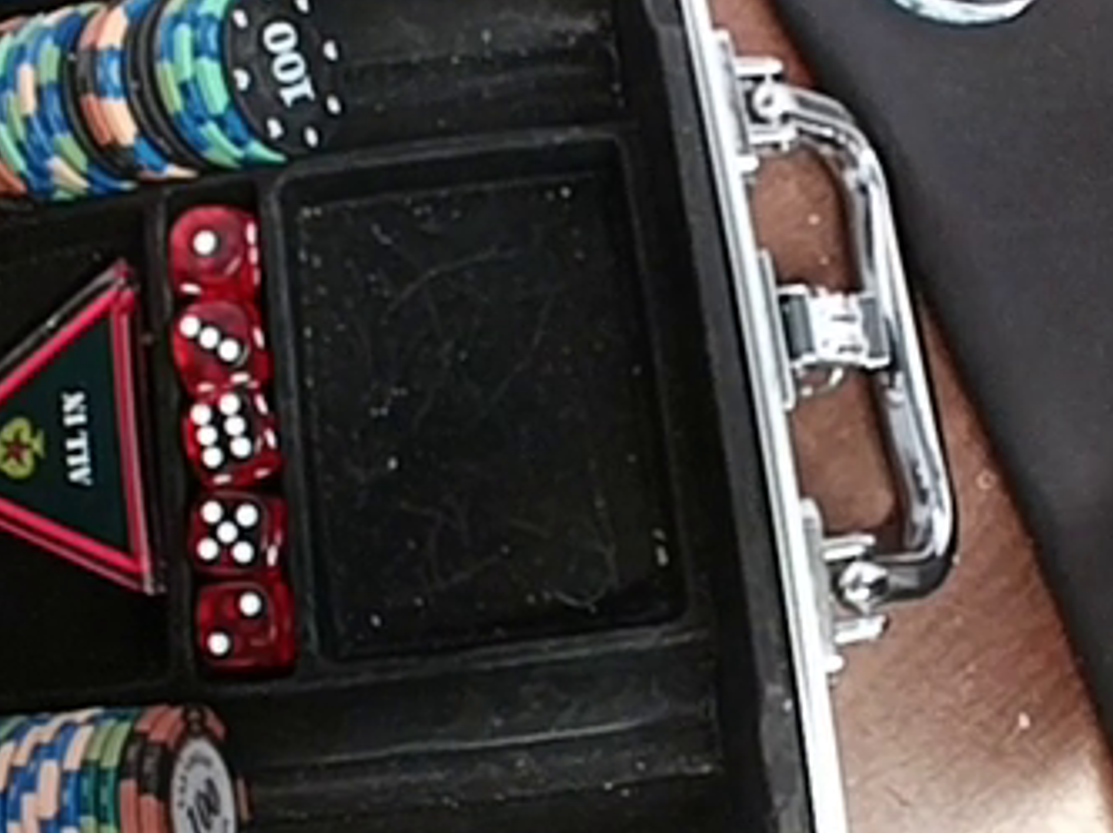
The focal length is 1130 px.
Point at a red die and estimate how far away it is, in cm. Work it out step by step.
Position in the image: (249, 617)
Endpoints: (240, 579), (249, 669)
Span in the image = sqrt((249 - 240)^2 + (669 - 579)^2) = 90 px
Real span: about 1.7 cm
Depth = focal length * real span / span in the image = 1130 * 1.7 / 90 = 21.3 cm
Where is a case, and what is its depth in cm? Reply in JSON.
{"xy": [543, 734], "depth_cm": 21.2}
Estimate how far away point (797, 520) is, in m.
0.20
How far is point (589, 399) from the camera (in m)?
0.22
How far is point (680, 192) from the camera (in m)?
0.20
